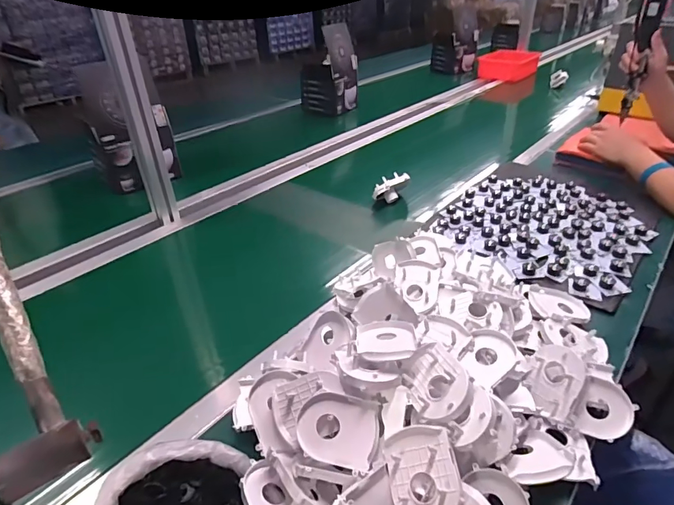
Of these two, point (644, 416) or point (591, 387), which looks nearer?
point (591, 387)

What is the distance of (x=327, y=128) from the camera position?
153.7 centimetres

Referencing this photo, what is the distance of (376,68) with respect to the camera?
209.2cm

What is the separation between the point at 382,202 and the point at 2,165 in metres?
1.262

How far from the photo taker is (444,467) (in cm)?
39.1

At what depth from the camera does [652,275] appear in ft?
2.336

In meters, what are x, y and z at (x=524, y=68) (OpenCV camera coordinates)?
(0.750, -0.736, 1.730)

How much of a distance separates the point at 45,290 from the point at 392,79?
1793mm

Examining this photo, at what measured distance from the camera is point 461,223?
844 mm

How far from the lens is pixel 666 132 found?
3.610 ft

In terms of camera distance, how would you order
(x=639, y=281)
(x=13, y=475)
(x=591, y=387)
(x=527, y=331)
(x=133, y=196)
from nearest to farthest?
(x=13, y=475) → (x=591, y=387) → (x=527, y=331) → (x=639, y=281) → (x=133, y=196)

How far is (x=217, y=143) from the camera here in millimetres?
1472

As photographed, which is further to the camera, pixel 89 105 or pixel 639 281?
pixel 89 105

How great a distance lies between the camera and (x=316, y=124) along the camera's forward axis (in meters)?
1.537

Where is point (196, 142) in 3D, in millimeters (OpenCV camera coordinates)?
(-465, -364, 1434)

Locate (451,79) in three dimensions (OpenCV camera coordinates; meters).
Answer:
(0.525, -0.795, 1.988)

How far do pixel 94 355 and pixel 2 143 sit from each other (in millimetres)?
1014

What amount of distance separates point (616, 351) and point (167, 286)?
81.5cm

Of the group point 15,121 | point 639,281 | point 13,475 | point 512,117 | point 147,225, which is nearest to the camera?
point 13,475

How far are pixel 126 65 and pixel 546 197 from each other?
0.850 m

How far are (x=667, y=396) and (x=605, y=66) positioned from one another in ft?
3.251

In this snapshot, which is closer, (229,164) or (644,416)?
(644,416)

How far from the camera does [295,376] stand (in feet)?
1.554
